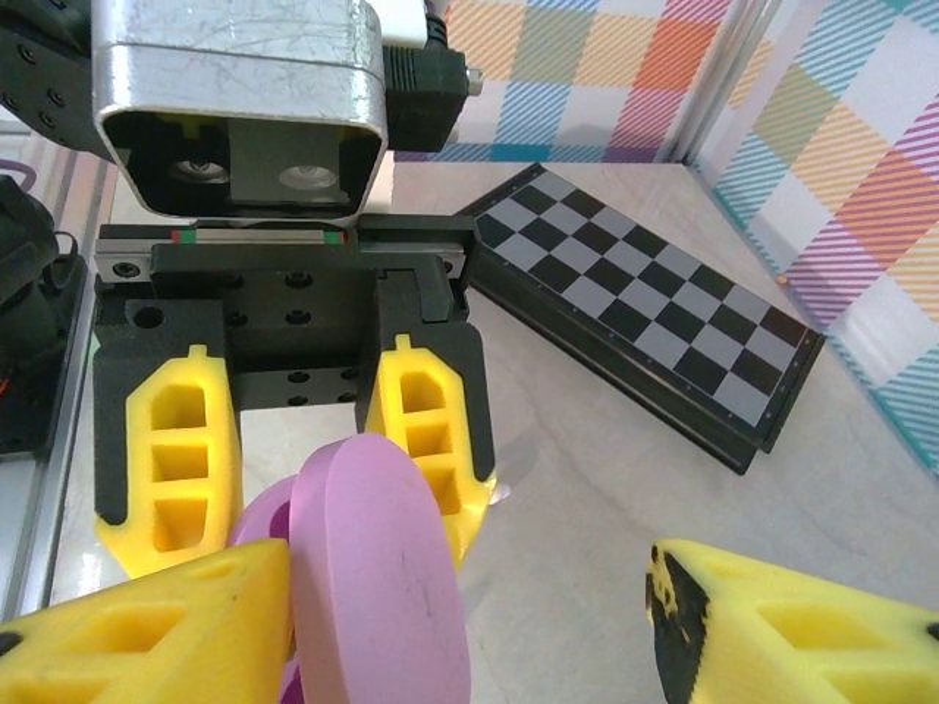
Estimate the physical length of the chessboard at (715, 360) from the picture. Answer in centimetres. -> about 35.4 centimetres
